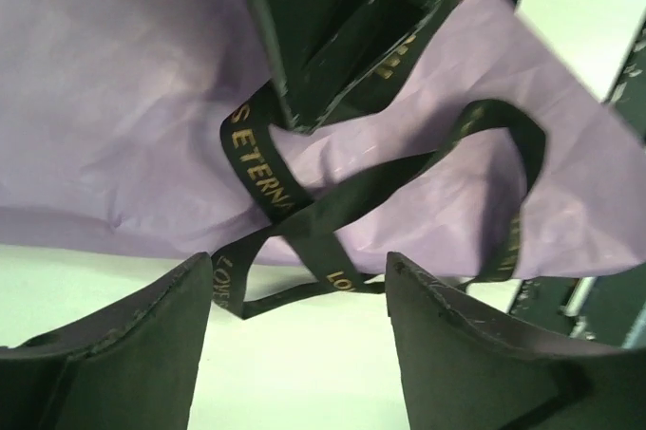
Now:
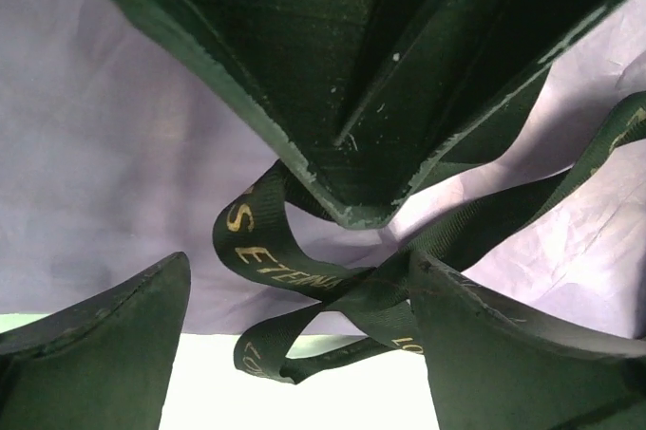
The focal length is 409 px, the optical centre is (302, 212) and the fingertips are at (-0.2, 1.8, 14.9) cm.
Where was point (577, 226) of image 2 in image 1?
[445, 186]
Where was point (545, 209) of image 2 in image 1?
[420, 174]
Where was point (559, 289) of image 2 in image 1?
[435, 230]
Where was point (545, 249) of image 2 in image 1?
[427, 200]
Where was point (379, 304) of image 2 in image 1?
[320, 230]
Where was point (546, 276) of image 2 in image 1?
[428, 221]
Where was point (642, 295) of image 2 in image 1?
[482, 239]
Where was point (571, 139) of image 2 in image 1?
[439, 128]
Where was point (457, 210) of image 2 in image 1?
[373, 169]
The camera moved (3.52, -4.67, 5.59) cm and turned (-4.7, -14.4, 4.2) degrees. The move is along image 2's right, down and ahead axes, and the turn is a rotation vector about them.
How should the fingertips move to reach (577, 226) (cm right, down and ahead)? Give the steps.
Same point in image 1: (445, 186)
Lens distortion: small
With the camera's turn undone = (445, 186) rotated by (4.7, 14.4, -4.2) degrees = (573, 130)
Parallax in y = 130 − 226 = -96 px
Pixels from centre = 130 − 212 = -82 px
Depth = (focal length × move down − pixels from centre × move ahead) / parallax = (409 × (-4.67) − (-82) × 5.59) / (-96) = (-1910.03 − (-458.38)) / (-96) = -1451.65 / (-96) = 15.1 cm
Right of the camera = (x − centre x) × depth / focal length = (577 − 302) × 15.1 / 409 = 10.2 cm
Down from the camera = (y − centre y) × depth / focal length = (226 − 212) × 15.1 / 409 = 0.5 cm
Offset = (right, down, depth) − fingertips = (10.2, 0.5, 15.1) − (-0.2, 1.8, 14.9) = (10.4, -1.3, 0.2) cm
Would closing now pinch that exact spot? no
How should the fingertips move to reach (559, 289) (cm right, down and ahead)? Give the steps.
Same point in image 1: (435, 230)
Lens distortion: small
With the camera's turn undone = (435, 230) rotated by (4.7, 14.4, -4.2) degrees = (562, 181)
Parallax in y = 181 − 289 = -108 px
Pixels from centre = 181 − 212 = -31 px
Depth = (focal length × move down − pixels from centre × move ahead) / parallax = (409 × (-4.67) − (-31) × 5.59) / (-108) = (-1910.03 − (-173.29)) / (-108) = -1736.74 / (-108) = 16.1 cm
Right of the camera = (x − centre x) × depth / focal length = (559 − 302) × 16.1 / 409 = 10.1 cm
Down from the camera = (y − centre y) × depth / focal length = (289 − 212) × 16.1 / 409 = 3.0 cm
Offset = (right, down, depth) − fingertips = (10.1, 3.0, 16.1) − (-0.2, 1.8, 14.9) = (10.3, 1.2, 1.2) cm
Would closing now pinch that exact spot? no
